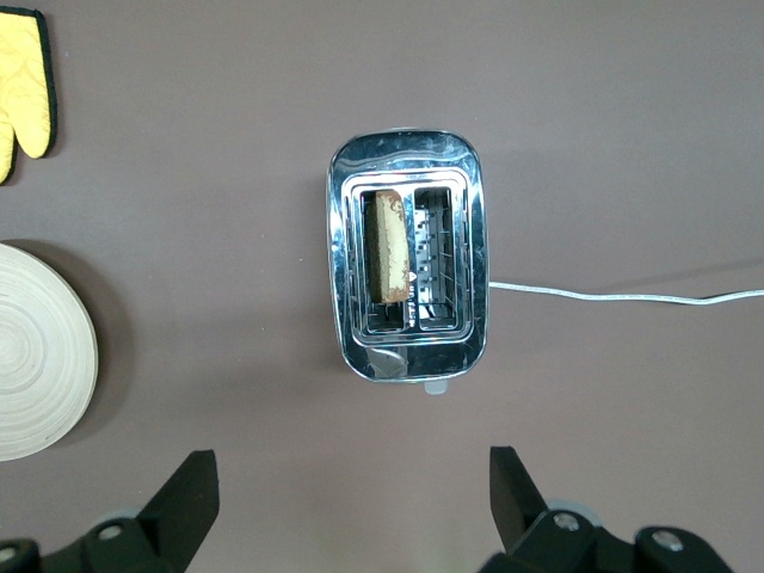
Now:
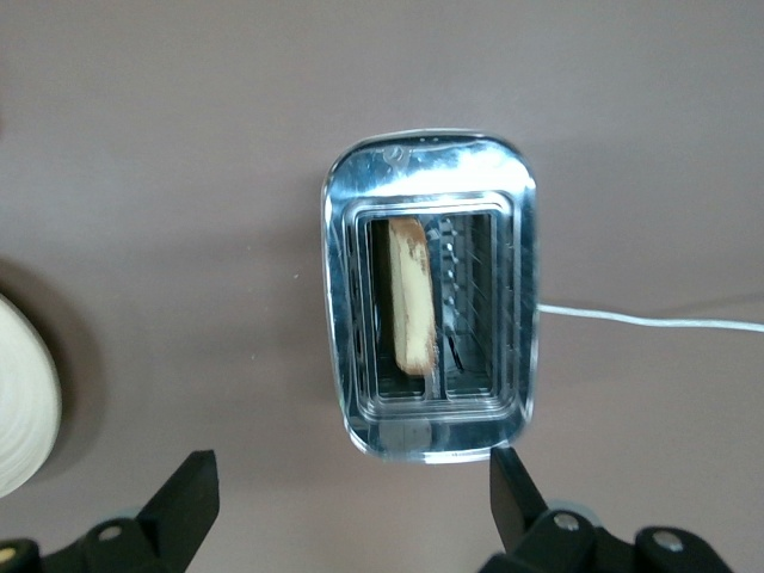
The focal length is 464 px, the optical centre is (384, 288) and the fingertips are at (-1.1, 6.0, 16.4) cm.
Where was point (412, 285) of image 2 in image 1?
[392, 228]
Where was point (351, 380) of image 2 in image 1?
[347, 313]
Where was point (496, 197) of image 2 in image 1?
[454, 175]
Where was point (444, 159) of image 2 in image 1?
[415, 147]
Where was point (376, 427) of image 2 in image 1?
[366, 353]
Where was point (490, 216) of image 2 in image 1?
[450, 190]
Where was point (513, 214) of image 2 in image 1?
[467, 187]
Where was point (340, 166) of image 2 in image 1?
[341, 152]
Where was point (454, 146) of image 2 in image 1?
[422, 138]
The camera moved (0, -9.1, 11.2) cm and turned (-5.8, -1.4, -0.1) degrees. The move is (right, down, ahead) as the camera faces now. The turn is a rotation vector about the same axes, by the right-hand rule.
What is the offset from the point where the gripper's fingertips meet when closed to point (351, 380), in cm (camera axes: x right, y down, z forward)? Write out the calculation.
Match in image 1: (347, 313)
Lens distortion: small
With the camera's turn undone = (347, 313) rotated by (5.8, 1.4, 0.1) degrees = (358, 266)
Disparity in y = 266 - 380 = -114 px
Pixels from centre = 266 - 288 = -22 px
Depth = (focal length · move down - pixels from centre · move ahead) / disparity = (464 · (-9.1) - (-22) · 11.2) / (-114) = (-4222.4 - (-246.4)) / (-114) = -3976 / (-114) = 34.9 cm
Right of the camera = (x - centre x) · depth / focal length = (351 - 384) · 34.9 / 464 = -2.5 cm
Down from the camera = (y - centre y) · depth / focal length = (380 - 288) · 34.9 / 464 = 6.9 cm
Offset = (right, down, depth) - fingertips = (-2.5, 6.9, 34.9) - (-1.1, 6.0, 16.4) = (-1.4, 0.9, 18.5) cm
Between the fingers? no
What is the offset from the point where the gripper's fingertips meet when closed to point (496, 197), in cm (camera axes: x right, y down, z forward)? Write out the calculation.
Match in image 1: (454, 175)
Lens distortion: small
With the camera's turn undone = (454, 175) rotated by (5.8, 1.4, 0.1) degrees = (468, 123)
Disparity in y = 123 - 197 = -74 px
Pixels from centre = 123 - 288 = -165 px
Depth = (focal length · move down - pixels from centre · move ahead) / disparity = (464 · (-9.1) - (-165) · 11.2) / (-74) = (-4222.4 - (-1848)) / (-74) = -2374.4 / (-74) = 32.1 cm
Right of the camera = (x - centre x) · depth / focal length = (496 - 384) · 32.1 / 464 = 7.7 cm
Down from the camera = (y - centre y) · depth / focal length = (197 - 288) · 32.1 / 464 = -6.3 cm
Offset = (right, down, depth) - fingertips = (7.7, -6.3, 32.1) - (-1.1, 6.0, 16.4) = (8.8, -12.3, 15.7) cm
Between the fingers? no
